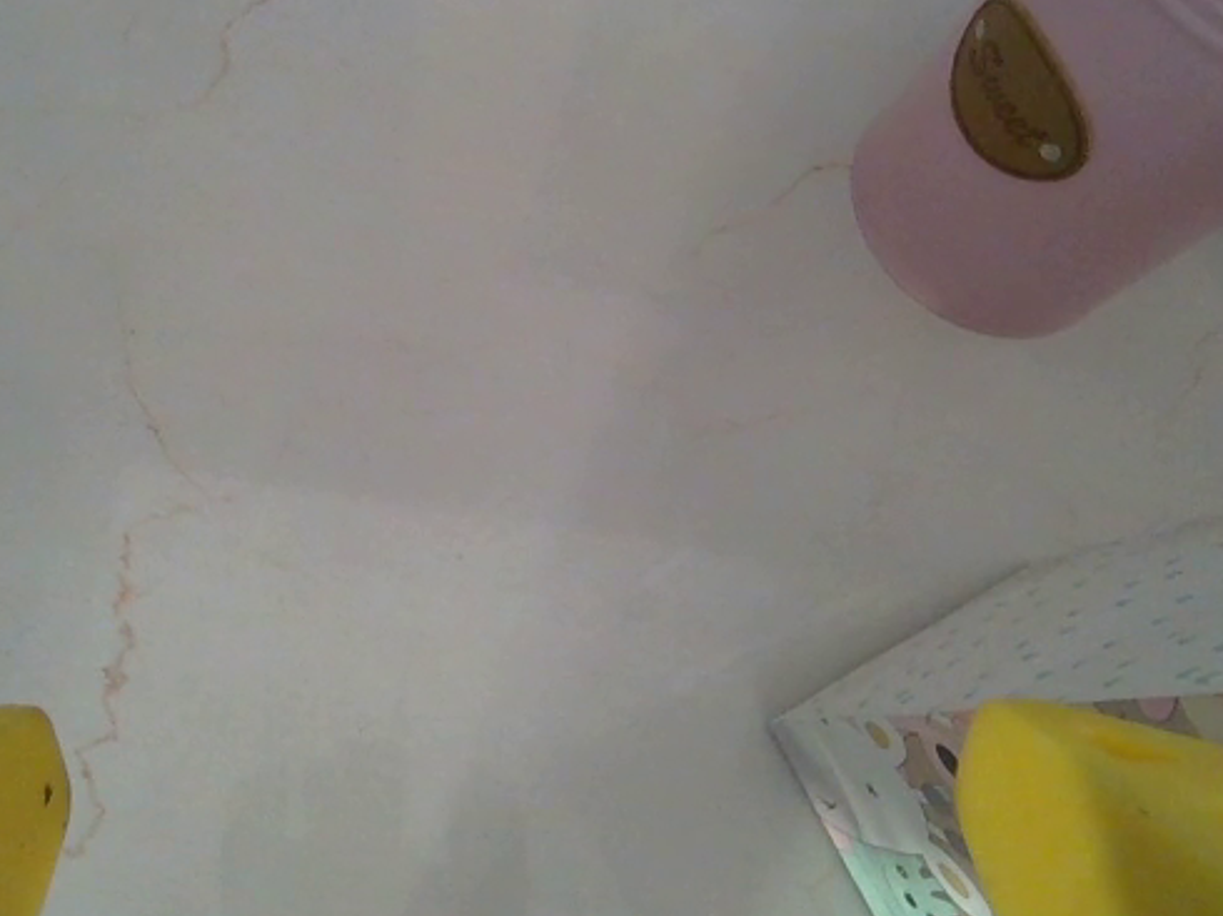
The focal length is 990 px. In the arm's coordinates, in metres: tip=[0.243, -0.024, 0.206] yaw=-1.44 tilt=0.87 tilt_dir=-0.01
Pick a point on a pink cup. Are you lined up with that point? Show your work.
Pink cup: pixel (1057, 116)
Spot straight below the gripper: (402, 794)
Offset right in the picture ≈ 0.169 m
Offset up in the picture ≈ 0.168 m
Picture right, in the arm's axes = (cos(yaw), sin(yaw)) = (cos(-1.44), sin(-1.44)) = (0.130, -0.991)
Picture up, in the arm's axes = (-sin(yaw), cos(yaw)) = (0.991, 0.130)
Move = offset right · picture right + offset up · picture up = 0.169 · (0.130, -0.991) + 0.168 · (0.991, 0.130) = (0.188, -0.146) m
New position = tip + move = (0.243, -0.024) + (0.188, -0.146) = (0.431, -0.170) m
Distance to move = √(0.188² + (-0.146)²) = 0.238 m
Lined up (within 0.02 m)? 0.238 ≥ 0.02, so no
